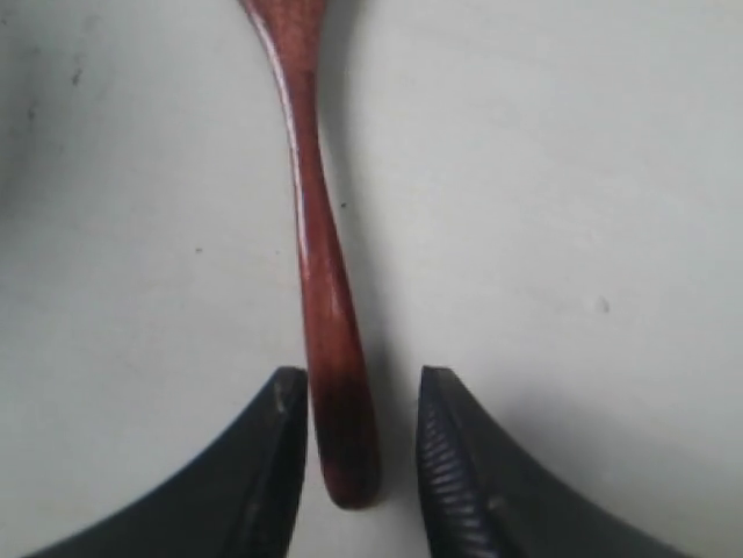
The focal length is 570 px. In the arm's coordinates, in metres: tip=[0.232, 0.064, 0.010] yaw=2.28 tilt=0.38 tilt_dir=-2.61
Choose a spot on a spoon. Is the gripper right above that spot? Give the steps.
Spoon: at (287, 23)
Going straight down, the gripper lands at: (361, 389)
Offset right in the picture ~ -0.020 m
Offset up in the picture ~ 0.089 m
Picture right, in the arm's axes = (cos(yaw), sin(yaw)) = (cos(2.28), sin(2.28)) = (-0.651, 0.759)
Picture up, in the arm's axes = (-sin(yaw), cos(yaw)) = (-0.759, -0.651)
Move = offset right * picture right + offset up * picture up = -0.020 * (-0.651, 0.759) + 0.089 * (-0.759, -0.651) = (-0.055, -0.073) m
Target = tip + move = (0.232, 0.064) + (-0.055, -0.073) = (0.177, -0.009) m
Distance to move = sqrt((-0.055)**2 + (-0.073)**2) = 0.091 m
Lined up (within 0.02 m)? 0.091 >= 0.02, so no
